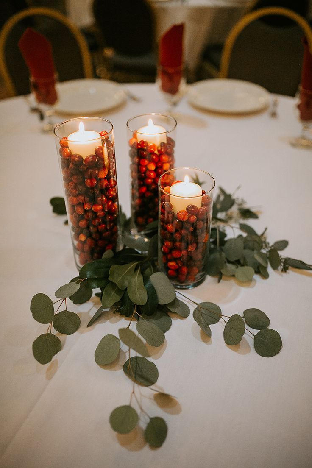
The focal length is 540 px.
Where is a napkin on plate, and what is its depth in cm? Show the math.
Location: (40, 65)
Edges: (29, 27), (50, 104)
Apparent size = √((50 - 29)² + (104 - 27)²) = 80 px
True size ≈ 20.5 cm
Distance from the camera = focal length × true size / apparent size = 540 × 20.5 / 80 = 138.4 cm
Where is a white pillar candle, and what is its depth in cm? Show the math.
Location: (84, 141)
Edges: (68, 144), (101, 138)
Apparent size = √((101 - 68)² + (144 - 138)²) = 34 px
True size ≈ 5.6 cm
Distance from the camera = focal length × true size / apparent size = 540 × 5.6 / 34 = 88.9 cm
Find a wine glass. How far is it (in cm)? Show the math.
Location: (45, 99)
Edges: (43, 78), (48, 131)
Apparent size = √((48 - 43)² + (131 - 78)²) = 53 px
True size ≈ 14.2 cm
Distance from the camera = focal length × true size / apparent size = 540 × 14.2 / 53 = 144.7 cm
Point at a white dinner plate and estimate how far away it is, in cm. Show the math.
Location: (229, 96)
Edges: (188, 93), (269, 98)
Apparent size = √((269 - 188)² + (98 - 93)²) = 81 px
True size ≈ 24.0 cm
Distance from the camera = focal length × true size / apparent size = 540 × 24.0 / 81 = 160.0 cm
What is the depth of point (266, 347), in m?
0.889
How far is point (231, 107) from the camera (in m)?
1.558
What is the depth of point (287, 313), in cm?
95.2
